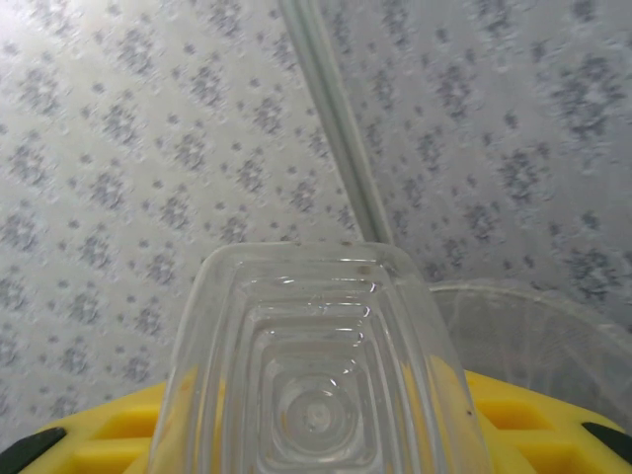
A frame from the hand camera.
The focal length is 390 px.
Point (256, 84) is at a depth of 51.1 centimetres.
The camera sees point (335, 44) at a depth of 46.7 centimetres.
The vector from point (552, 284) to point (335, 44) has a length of 35.7 centimetres.
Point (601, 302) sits 28.0 centimetres from the camera.
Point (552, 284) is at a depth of 32.1 centimetres.
